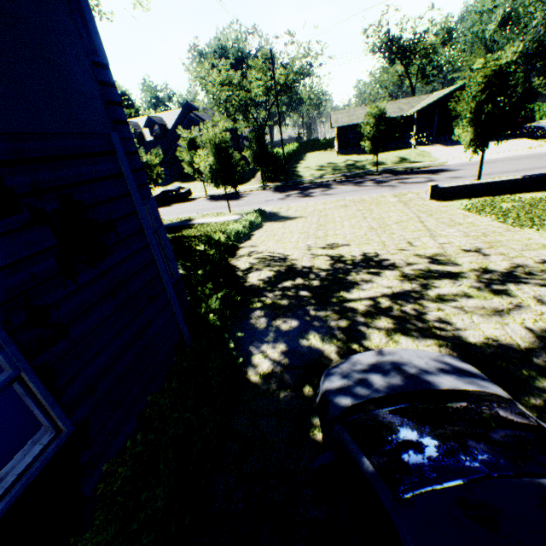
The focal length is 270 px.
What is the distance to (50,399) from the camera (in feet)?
7.82

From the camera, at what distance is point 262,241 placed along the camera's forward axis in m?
12.2

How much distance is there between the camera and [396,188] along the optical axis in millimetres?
20359

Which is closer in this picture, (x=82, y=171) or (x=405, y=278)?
(x=82, y=171)

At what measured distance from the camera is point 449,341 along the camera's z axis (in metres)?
4.81

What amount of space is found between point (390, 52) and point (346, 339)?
76.1 m

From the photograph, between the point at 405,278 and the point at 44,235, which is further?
the point at 405,278

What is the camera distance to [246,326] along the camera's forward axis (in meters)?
6.14

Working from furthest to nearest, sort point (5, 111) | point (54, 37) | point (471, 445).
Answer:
point (54, 37)
point (5, 111)
point (471, 445)

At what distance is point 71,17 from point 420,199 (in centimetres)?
1800

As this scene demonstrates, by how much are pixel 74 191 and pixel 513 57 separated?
21.6 m

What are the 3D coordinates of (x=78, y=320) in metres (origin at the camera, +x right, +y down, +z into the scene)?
(-1.92, 0.47, 2.71)

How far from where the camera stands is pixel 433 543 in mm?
1450

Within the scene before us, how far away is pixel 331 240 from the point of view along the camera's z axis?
10742 millimetres

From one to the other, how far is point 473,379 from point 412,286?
13.0ft

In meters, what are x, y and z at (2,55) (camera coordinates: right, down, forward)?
(-2.18, -1.75, 2.20)

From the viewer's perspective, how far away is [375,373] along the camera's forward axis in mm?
3180

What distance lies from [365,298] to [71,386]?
5623 mm

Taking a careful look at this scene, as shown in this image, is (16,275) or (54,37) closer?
(16,275)

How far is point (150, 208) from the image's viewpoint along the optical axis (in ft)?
15.6

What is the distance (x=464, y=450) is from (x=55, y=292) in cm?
357

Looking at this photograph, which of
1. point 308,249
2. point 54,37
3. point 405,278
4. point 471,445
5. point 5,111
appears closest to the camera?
point 471,445

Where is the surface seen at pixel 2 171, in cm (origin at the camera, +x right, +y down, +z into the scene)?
(-213, -80, 215)
